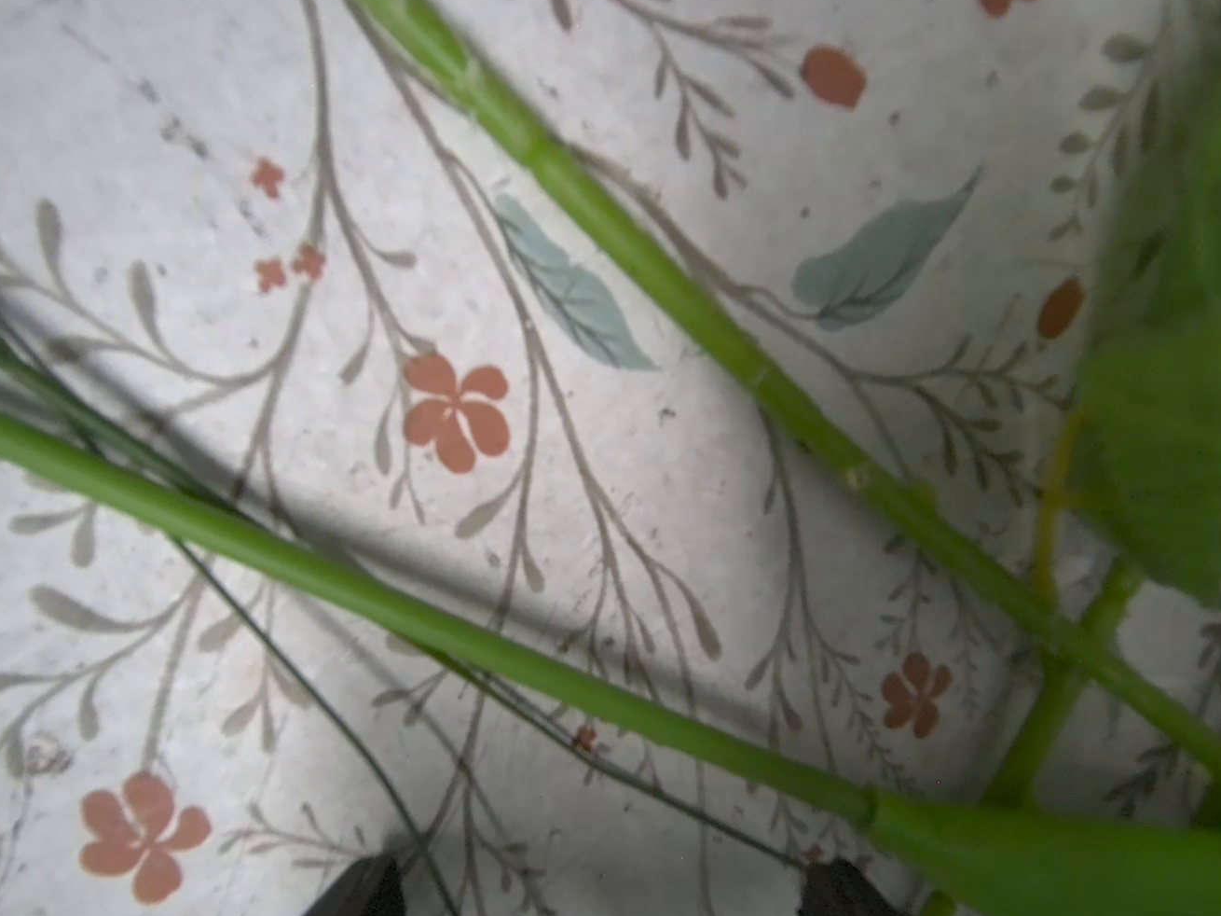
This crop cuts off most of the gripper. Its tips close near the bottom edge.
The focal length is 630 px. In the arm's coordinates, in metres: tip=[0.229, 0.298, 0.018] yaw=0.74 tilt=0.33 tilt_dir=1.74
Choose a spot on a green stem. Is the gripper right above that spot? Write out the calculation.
Green stem: at (950, 551)
Going straight down, the gripper lands at: (604, 855)
Offset right in the image ≈ 0.052 m
Offset up in the image ≈ 0.048 m
Image right, in the arm's axes = (cos(yaw), sin(yaw)) = (cos(0.74), sin(0.74)) = (0.738, 0.674)
Image up, in the arm's axes = (-sin(yaw), cos(yaw)) = (-0.674, 0.738)
Move = offset right * image right + offset up * image up = 0.052 * (0.738, 0.674) + 0.048 * (-0.674, 0.738) = (0.006, 0.070) m
New position = tip + move = (0.229, 0.298) + (0.006, 0.070) = (0.235, 0.368) m
Distance to move = sqrt(0.006^2 + 0.070^2) = 0.070 m
Lined up (within 0.02 m)? 0.070 >= 0.02, so no
